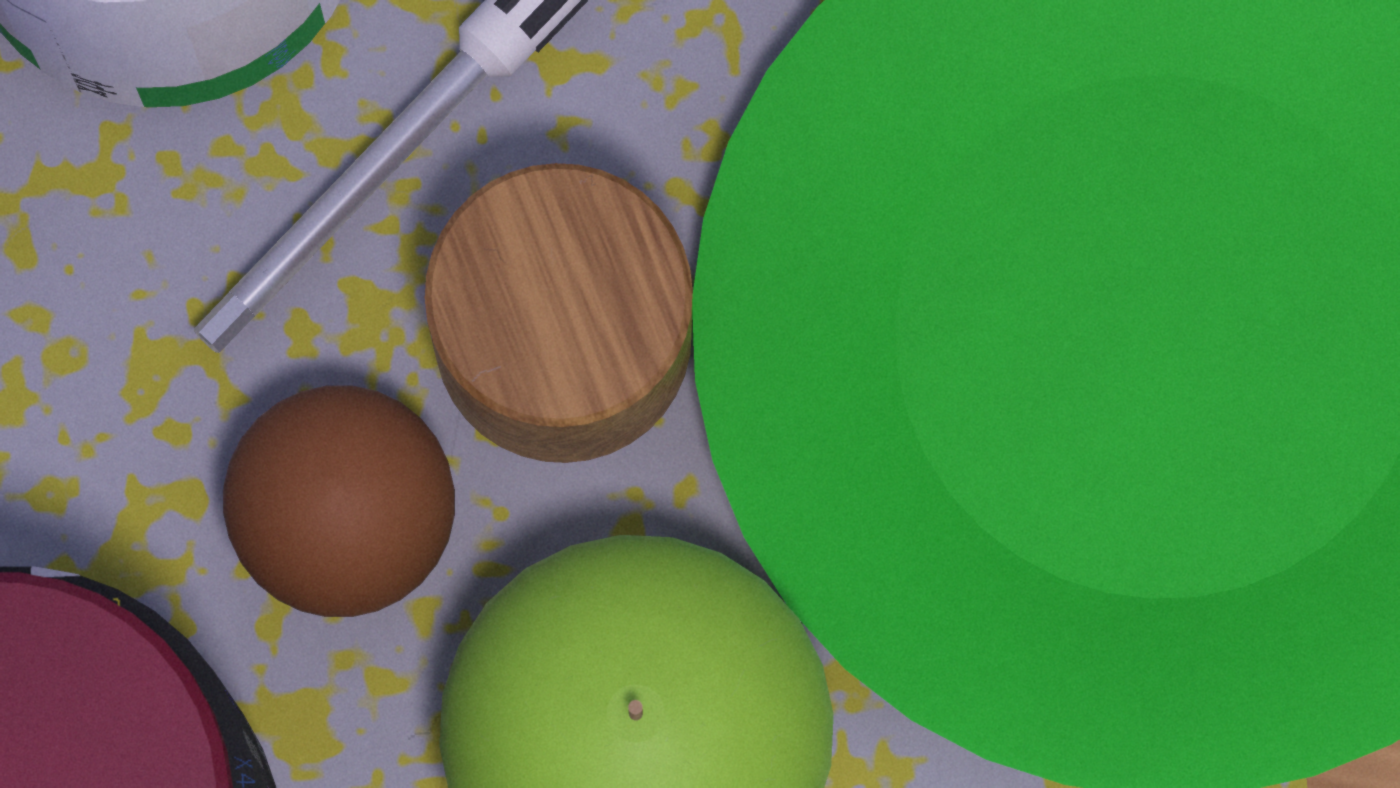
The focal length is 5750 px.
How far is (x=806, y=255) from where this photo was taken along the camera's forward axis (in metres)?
1.079

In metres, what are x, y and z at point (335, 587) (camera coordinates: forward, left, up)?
(1.046, 0.066, -0.035)

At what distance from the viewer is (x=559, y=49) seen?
1.097 m

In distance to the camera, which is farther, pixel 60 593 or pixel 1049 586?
pixel 1049 586

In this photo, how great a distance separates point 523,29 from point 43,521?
12.9 centimetres

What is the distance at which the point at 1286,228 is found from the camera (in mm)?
1088

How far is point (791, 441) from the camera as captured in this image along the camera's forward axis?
3.516 feet

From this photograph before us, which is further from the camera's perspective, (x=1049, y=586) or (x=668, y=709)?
(x=1049, y=586)

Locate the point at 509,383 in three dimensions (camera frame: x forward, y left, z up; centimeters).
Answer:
(103.9, 3.4, 0.2)

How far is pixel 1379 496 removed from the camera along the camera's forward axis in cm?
107.9

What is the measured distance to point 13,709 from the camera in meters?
0.980

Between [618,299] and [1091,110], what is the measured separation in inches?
4.26

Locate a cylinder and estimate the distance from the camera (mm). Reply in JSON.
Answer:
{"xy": [560, 312], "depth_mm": 1042}

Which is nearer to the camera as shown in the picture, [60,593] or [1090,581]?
[60,593]

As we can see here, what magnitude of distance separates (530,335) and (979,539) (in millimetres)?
98

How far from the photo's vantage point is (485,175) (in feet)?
3.586

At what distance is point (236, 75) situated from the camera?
1.077 meters
